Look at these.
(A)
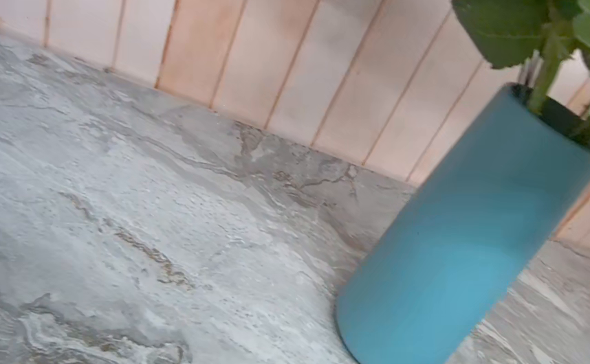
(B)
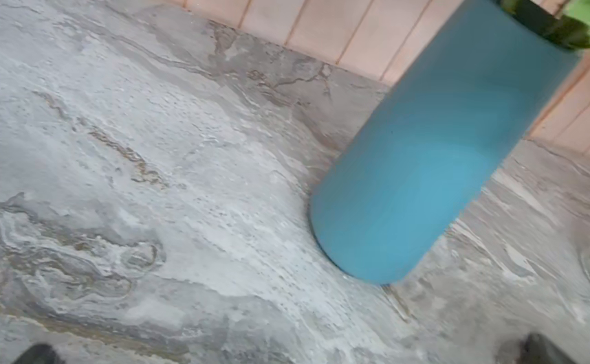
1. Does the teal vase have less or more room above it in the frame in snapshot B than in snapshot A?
less
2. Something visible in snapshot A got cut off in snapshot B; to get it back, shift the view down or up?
up
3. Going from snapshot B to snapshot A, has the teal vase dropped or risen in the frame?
dropped
